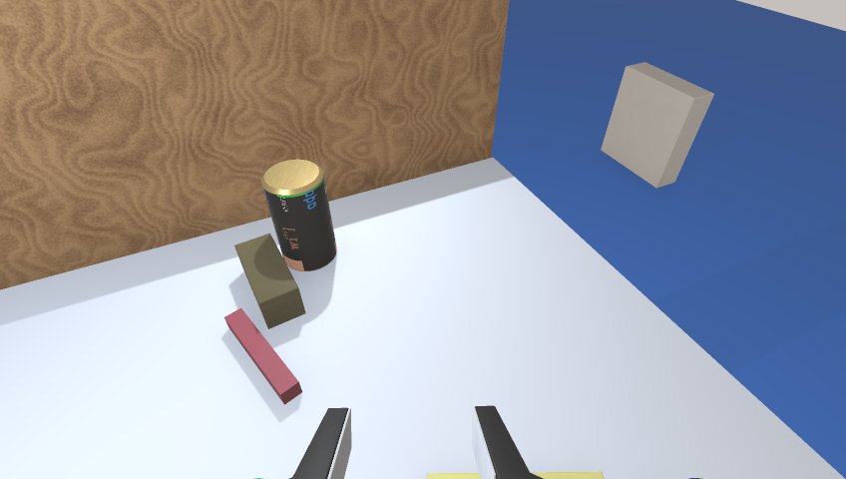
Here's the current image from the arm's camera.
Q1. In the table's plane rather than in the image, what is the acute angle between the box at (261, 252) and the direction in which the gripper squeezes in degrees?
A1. 60

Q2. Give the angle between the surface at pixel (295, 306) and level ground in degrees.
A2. 90

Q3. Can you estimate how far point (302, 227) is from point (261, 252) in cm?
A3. 6

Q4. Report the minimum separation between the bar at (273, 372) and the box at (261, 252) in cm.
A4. 1

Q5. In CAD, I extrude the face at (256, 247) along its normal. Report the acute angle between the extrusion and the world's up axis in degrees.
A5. 0

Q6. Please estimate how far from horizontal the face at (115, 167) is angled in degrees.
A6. 90

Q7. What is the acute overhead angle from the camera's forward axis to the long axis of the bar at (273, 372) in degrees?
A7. 42

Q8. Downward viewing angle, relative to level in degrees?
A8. 42

